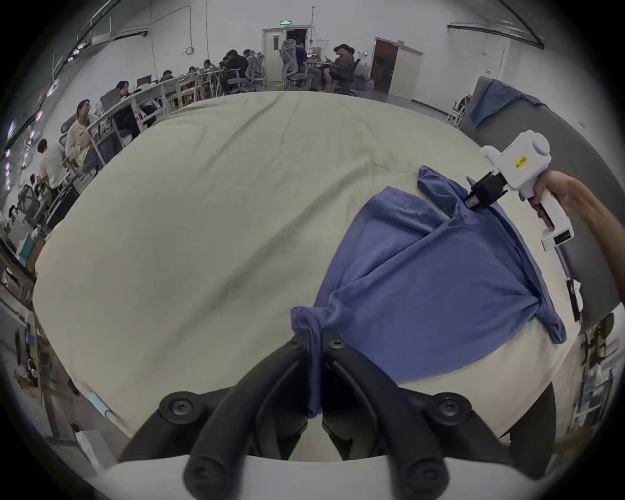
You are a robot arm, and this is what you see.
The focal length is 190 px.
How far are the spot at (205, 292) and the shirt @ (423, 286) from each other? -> around 25.0 cm
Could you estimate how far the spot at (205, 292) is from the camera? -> around 18.4 cm
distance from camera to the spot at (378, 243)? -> around 23.3 cm
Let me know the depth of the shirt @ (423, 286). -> around 18.8 cm
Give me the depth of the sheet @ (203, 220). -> around 23.8 cm
